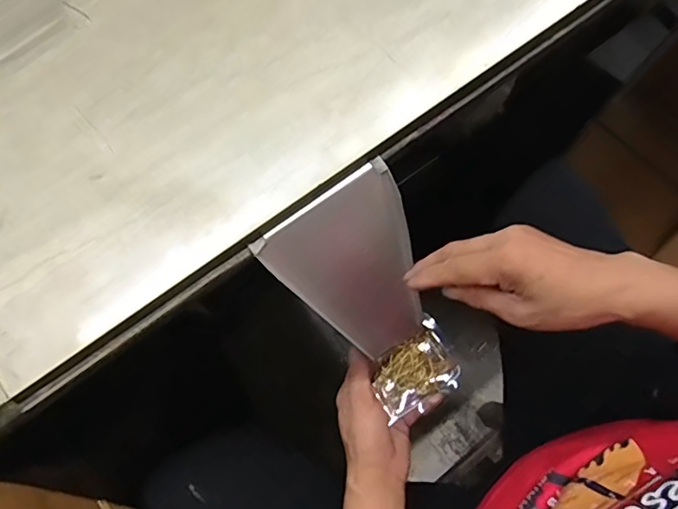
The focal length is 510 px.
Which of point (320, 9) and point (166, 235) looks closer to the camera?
point (166, 235)

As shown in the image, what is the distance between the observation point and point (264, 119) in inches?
15.03

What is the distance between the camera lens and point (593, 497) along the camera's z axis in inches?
11.96

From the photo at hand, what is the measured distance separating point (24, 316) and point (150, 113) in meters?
0.169

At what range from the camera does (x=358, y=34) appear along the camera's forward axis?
0.398 m

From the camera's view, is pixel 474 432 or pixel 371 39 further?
pixel 474 432

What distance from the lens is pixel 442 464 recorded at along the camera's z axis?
99.4 centimetres

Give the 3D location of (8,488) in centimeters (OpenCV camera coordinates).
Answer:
(-23.8, 16.9, 36.7)

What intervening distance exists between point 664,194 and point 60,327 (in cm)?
127.6

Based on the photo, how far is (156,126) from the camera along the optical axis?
1.248ft

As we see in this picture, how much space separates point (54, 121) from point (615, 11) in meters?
1.274

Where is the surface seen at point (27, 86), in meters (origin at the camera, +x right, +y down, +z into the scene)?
(-0.238, -0.129, 0.389)

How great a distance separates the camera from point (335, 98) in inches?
15.24

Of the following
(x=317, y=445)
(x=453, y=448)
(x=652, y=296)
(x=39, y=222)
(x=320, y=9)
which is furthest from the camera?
(x=453, y=448)

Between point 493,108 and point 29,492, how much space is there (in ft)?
2.741

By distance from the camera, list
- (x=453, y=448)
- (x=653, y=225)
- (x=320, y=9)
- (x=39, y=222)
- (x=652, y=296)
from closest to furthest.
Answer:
(x=652, y=296)
(x=39, y=222)
(x=320, y=9)
(x=453, y=448)
(x=653, y=225)

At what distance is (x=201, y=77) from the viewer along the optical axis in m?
0.391

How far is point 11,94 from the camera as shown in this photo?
38.7cm

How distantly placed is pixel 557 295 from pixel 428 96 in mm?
173

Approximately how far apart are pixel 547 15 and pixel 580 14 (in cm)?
2.8

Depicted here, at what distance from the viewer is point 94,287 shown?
35.1 centimetres

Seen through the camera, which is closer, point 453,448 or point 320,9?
point 320,9

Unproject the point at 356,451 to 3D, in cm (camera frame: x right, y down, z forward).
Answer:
(1.5, 16.5, 42.8)
